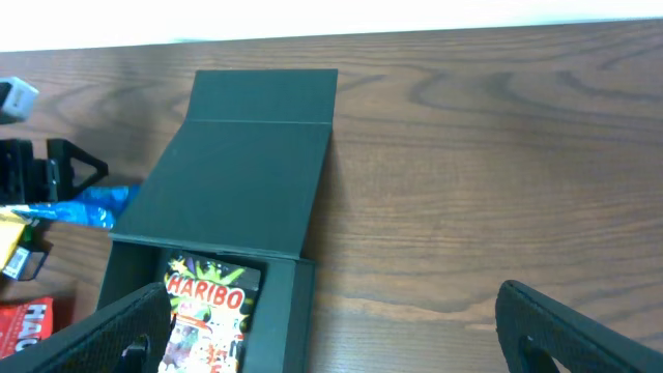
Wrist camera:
[request] Is point x=569, y=338 nearer to the point the photo was taken from than point x=486, y=235? Write 1 for yes and 0 for no.
[reply] 1
[request] Point x=87, y=36 and point x=298, y=216: distance? No need to be exact.
[reply] roughly 0.46 m
[request] Point x=298, y=216 — depth? No need to be exact.
[reply] It's roughly 0.33 m from the lens.
